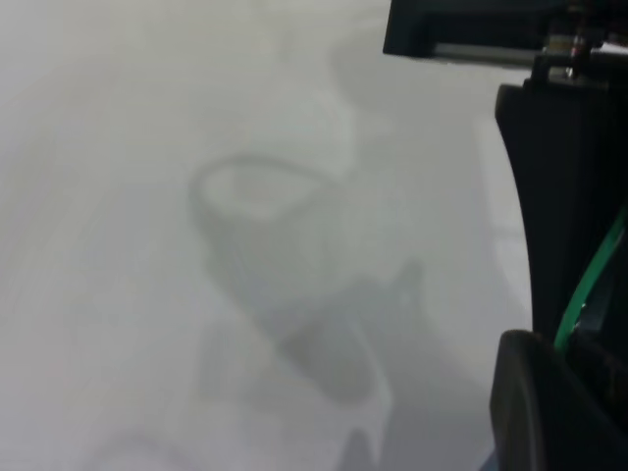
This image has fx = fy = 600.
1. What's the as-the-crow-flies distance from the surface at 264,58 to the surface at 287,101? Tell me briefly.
approx 1.2 inches
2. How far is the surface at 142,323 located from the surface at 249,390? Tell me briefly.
1.9 inches or so.
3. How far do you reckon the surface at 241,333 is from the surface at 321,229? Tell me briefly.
Around 2.2 inches.
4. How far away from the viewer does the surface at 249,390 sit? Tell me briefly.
Maybe 8.7 inches.
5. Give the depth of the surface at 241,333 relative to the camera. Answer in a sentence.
It's roughly 9.1 inches from the lens.
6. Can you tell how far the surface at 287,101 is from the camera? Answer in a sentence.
I'd say 11.2 inches.
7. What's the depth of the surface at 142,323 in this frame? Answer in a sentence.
That's 9.0 inches.
